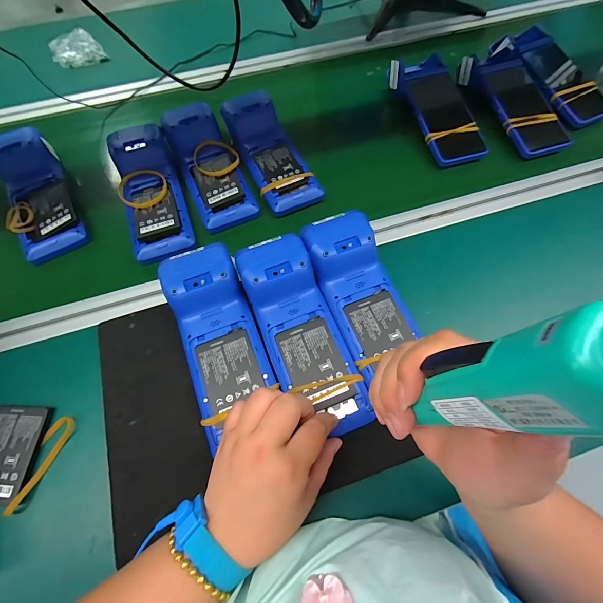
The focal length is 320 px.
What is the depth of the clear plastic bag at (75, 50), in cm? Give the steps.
Opposite edges: (52, 59), (100, 44)
Actual size ≈ 10.2 cm
Size in the image = √((100 − 52)² + (59 − 44)²) = 50 px
Distance from the camera = focal length × actual size / size in the image = 320 × 10.2 / 50 = 65.3 cm
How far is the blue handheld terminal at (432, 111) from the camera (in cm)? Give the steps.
Opposite edges: (399, 60), (464, 164)
Actual size ≈ 19.8 cm
Size in the image = √((464 − 399)² + (164 − 60)²) = 123 px
Distance from the camera = focal length × actual size / size in the image = 320 × 19.8 / 123 = 51.5 cm
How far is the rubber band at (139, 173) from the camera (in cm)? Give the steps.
Opposite edges: (117, 189), (168, 189)
Actual size ≈ 7.3 cm
Size in the image = 168 − 117 = 51 px
Distance from the camera = focal length × actual size / size in the image = 320 × 7.3 / 51 = 45.8 cm
